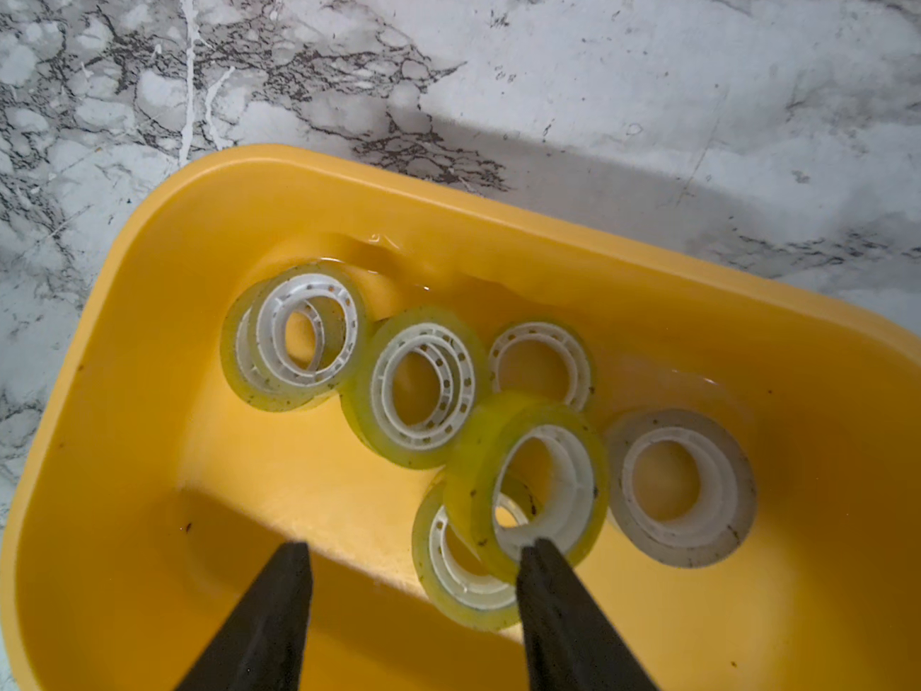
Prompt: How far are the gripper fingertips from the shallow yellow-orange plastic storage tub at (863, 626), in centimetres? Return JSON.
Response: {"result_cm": 13.5}

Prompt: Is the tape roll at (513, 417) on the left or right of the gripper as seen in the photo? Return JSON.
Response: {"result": "right"}

